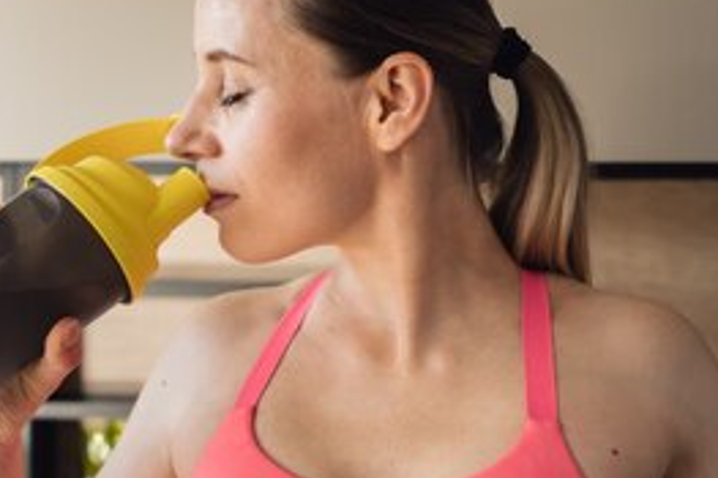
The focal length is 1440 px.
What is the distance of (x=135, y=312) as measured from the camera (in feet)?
6.44

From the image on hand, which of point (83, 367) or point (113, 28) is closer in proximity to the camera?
point (113, 28)

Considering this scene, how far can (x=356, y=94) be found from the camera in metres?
1.05

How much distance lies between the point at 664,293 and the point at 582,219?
0.75 meters

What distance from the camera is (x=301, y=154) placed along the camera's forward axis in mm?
1038

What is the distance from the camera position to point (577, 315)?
3.71 feet

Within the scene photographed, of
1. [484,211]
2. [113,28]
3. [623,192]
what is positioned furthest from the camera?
[623,192]

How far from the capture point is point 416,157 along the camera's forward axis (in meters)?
1.10

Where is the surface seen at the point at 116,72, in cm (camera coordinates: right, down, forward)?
(-26, -18, 156)

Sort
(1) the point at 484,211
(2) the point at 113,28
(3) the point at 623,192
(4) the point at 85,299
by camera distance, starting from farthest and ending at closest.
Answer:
(3) the point at 623,192 → (2) the point at 113,28 → (1) the point at 484,211 → (4) the point at 85,299

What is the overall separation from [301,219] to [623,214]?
930mm

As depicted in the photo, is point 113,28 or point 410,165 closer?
point 410,165

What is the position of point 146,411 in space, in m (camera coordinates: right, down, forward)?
(-0.17, 0.14, 1.17)

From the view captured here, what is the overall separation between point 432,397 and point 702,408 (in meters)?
0.21

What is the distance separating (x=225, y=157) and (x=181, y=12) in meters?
0.56

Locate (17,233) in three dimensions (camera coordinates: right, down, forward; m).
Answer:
(-0.23, 0.00, 0.98)

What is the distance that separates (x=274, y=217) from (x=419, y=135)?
0.14 metres

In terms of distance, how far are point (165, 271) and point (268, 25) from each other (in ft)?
3.07

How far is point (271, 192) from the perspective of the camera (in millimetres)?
1037

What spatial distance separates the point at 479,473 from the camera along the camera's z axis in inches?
40.5

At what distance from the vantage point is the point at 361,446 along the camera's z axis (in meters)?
1.07

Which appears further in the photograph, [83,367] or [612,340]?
[83,367]

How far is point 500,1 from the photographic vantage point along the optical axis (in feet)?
5.03
